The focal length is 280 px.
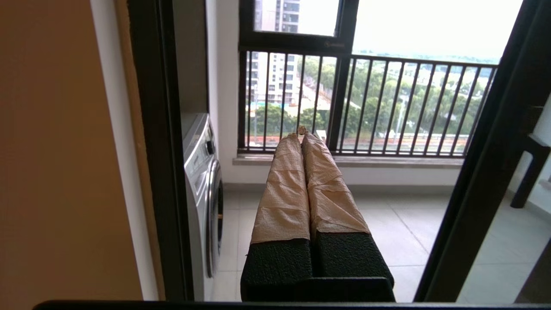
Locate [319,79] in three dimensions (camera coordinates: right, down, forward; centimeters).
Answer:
(28.9, -51.6, 182.8)

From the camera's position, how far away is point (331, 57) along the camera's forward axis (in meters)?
1.76

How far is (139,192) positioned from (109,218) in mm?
65

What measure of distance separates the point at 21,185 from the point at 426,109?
7.392 feet

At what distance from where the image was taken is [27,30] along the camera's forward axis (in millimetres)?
292

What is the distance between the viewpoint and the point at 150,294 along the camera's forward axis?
0.50 meters

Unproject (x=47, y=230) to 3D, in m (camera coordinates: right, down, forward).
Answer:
(-0.314, 0.099, 0.379)

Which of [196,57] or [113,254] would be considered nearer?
[113,254]

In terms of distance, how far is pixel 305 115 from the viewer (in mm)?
1973

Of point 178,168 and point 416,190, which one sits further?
point 416,190

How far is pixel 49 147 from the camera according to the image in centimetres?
34.0

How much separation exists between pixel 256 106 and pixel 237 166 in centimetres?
45.0

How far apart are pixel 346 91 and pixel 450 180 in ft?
3.92

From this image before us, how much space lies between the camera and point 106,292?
0.44 m

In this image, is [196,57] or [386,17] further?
[386,17]

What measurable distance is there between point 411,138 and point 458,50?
667 mm

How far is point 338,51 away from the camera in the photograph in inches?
67.91

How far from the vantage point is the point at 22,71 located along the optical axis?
1.004 ft

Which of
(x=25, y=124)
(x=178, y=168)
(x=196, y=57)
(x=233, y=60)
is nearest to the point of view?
(x=25, y=124)

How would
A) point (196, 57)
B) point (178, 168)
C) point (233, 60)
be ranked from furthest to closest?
point (233, 60), point (196, 57), point (178, 168)

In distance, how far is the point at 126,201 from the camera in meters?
0.39

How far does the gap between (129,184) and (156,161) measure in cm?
6.3

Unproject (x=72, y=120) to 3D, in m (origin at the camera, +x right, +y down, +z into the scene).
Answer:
(-0.245, -0.045, 0.332)
